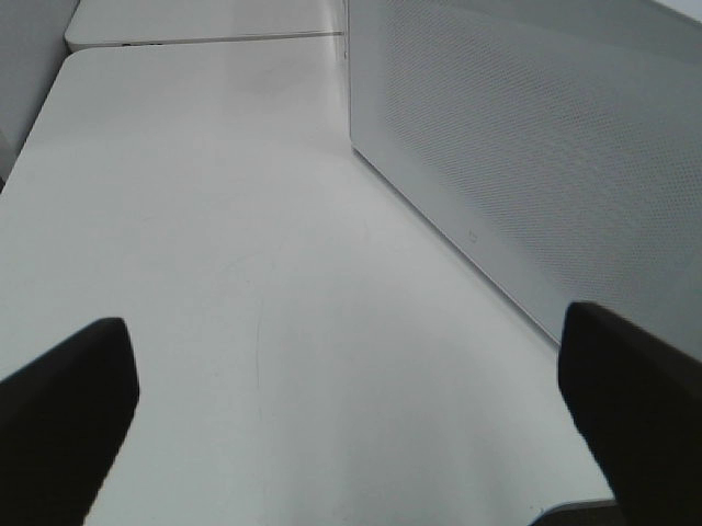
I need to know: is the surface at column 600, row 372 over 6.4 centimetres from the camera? Yes
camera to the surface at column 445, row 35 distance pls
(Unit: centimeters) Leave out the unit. 36.3
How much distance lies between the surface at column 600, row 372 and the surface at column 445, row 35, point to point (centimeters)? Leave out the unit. 30.4
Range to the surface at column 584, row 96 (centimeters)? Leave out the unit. 29.1
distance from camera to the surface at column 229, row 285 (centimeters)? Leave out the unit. 45.3
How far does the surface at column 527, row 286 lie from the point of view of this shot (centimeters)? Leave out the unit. 41.1
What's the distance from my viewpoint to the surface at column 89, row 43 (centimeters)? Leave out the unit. 71.1
